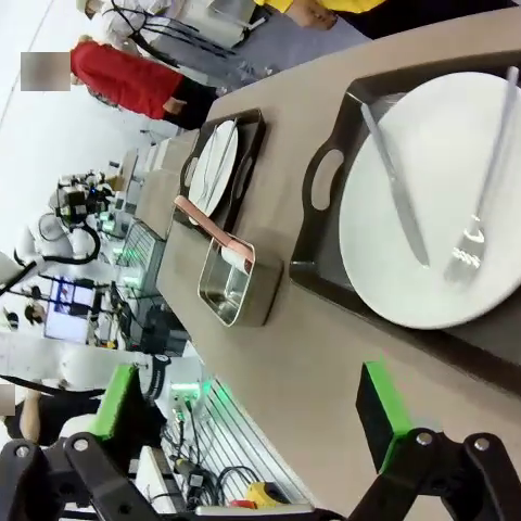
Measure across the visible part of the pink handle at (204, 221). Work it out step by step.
Real size: about 14.6 cm
Endpoints: (175, 198), (253, 260)
Size in the image = sqrt((253 - 175)^2 + (260 - 198)^2) = 100 px
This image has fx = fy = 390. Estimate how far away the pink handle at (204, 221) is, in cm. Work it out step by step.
Distance from the camera = focal length * real size / size in the image = 390 * 14.6 / 100 = 56.9 cm
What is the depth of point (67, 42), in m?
3.567
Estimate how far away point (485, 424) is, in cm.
26.4
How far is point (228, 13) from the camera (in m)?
3.617
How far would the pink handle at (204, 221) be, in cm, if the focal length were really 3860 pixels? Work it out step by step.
Distance from the camera = focal length * real size / size in the image = 3860 * 14.6 / 100 = 563.6 cm
